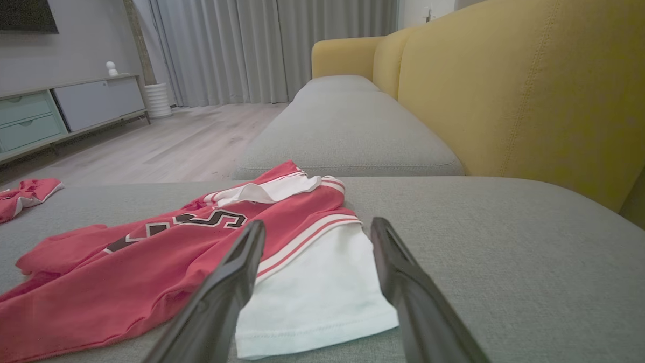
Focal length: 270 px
the point at [147, 40] observed depth = 3.190 meters
depth reading for the white sleeve @ [314, 292] = 0.207 meters
depth to the point at [319, 213] = 0.280 meters
range to the yellow backrest @ [507, 87] = 0.526 meters
spatial distance the point at [330, 264] to the white sleeve @ [314, 292] = 0.032 meters
more remote of the point at [187, 79] and the point at [60, 92] = the point at [187, 79]
the yellow backrest @ [507, 87] to the point at [147, 40] straight line = 3.910 meters
